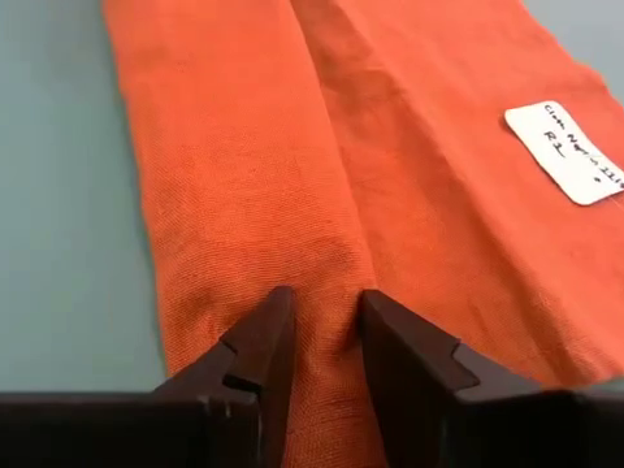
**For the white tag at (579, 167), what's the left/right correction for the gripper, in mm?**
103 millimeters to the right.

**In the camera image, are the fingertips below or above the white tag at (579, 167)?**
Below.

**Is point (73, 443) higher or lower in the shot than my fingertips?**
Lower.

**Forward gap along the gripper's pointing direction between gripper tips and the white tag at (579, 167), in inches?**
2.5 inches.

